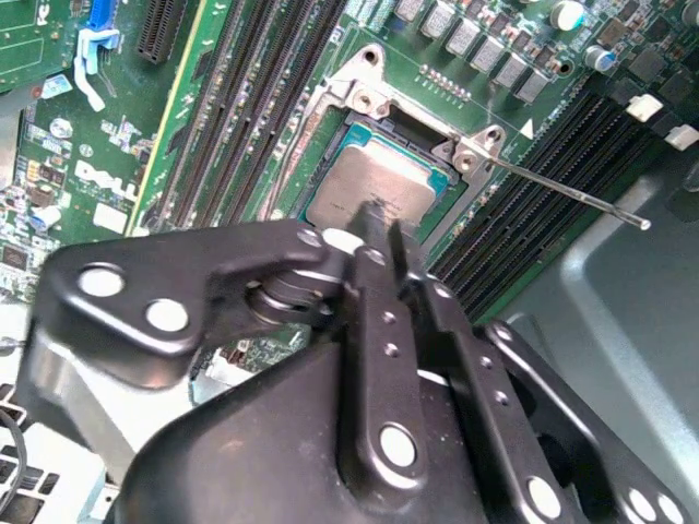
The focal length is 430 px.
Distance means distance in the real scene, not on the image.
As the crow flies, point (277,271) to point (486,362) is 52 millimetres.
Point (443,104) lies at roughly 161 millimetres from the camera.
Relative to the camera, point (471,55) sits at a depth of 147 millimetres.
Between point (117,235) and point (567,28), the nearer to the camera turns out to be point (567,28).
